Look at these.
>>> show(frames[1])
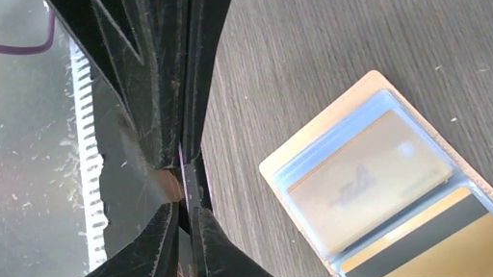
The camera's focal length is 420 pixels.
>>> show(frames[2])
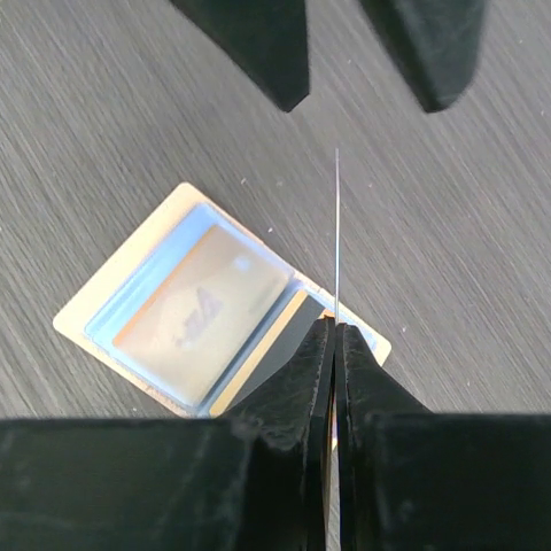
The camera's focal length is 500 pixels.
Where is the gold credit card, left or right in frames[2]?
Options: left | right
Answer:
left
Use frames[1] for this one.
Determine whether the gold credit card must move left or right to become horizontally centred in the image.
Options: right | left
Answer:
left
